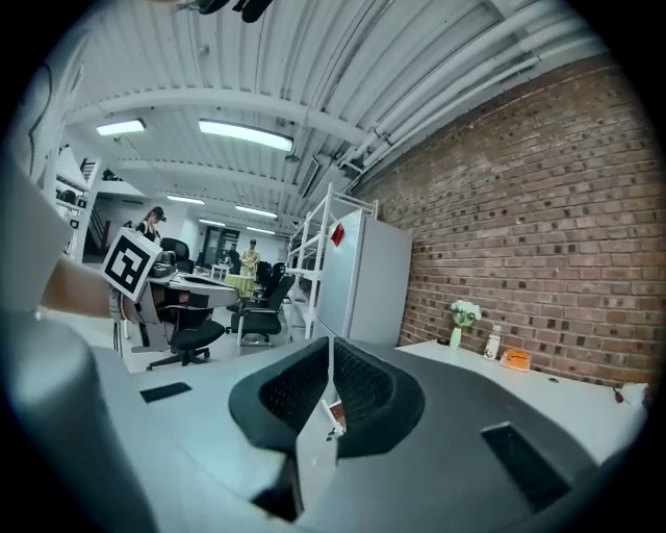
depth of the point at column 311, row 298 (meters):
1.45
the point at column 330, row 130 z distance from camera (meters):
1.52
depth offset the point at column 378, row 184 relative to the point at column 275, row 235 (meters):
-2.62
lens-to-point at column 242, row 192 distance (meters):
3.68
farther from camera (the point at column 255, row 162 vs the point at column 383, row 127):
point at column 255, row 162
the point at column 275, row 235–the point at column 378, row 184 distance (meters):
3.48
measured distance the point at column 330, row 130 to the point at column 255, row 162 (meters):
1.79
